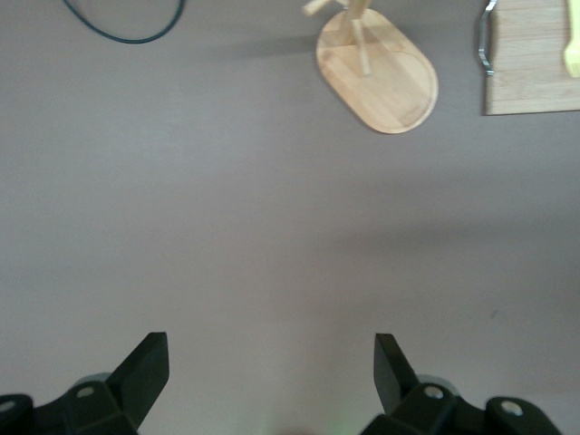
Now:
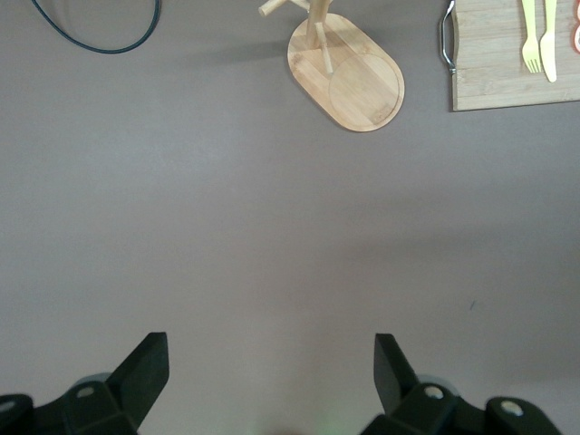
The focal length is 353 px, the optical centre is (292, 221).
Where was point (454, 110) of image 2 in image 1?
[487, 113]
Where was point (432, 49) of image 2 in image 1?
[469, 49]
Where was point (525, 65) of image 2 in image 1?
[566, 69]
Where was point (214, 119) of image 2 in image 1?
[238, 115]
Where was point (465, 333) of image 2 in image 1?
[484, 341]
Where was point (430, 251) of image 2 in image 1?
[454, 258]
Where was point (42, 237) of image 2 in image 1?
[59, 230]
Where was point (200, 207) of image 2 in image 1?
[221, 206]
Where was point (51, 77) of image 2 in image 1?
[71, 66]
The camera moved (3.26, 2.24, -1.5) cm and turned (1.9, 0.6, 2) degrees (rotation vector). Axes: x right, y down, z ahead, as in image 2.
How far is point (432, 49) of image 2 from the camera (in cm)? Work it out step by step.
Match in image 1: (469, 49)
Lens distortion: small
With the camera's turn undone = (469, 49) rotated by (-1.9, -0.6, -2) degrees = (456, 58)
Shift in x = 456 - 432 = 24 px
Pixels from centre = 456 - 292 = 164 px
Depth = (focal length · move right - pixels from centre · move ahead) / shift = (353 · 3.26 - 164 · (-1.5)) / 24 = (1150.78 - (-246)) / 24 = 1396.78 / 24 = 58.2 cm
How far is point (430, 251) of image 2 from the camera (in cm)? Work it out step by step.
Match in image 1: (454, 258)
Lens distortion: small
With the camera's turn undone = (454, 258) rotated by (-1.9, -0.6, -2) degrees = (452, 264)
Shift in x = 452 - 430 = 22 px
Pixels from centre = 452 - 292 = 160 px
Depth = (focal length · move right - pixels from centre · move ahead) / shift = (353 · 3.26 - 160 · (-1.5)) / 22 = (1150.78 - (-240)) / 22 = 1390.78 / 22 = 63.2 cm
